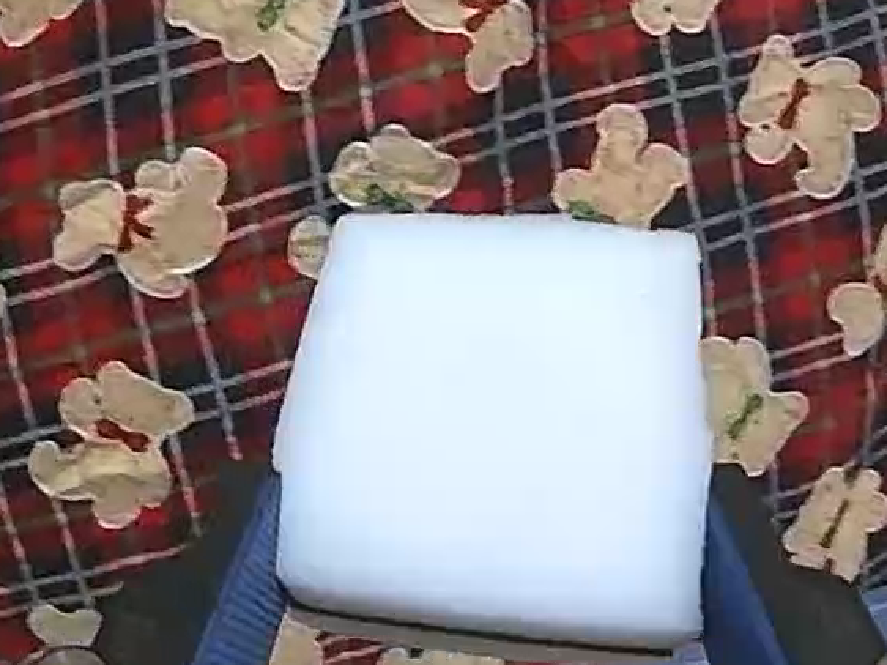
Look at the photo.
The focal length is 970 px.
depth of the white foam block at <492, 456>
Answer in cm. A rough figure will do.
Estimated at 11 centimeters.
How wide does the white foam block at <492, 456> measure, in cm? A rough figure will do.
Somewhere near 5 centimeters.
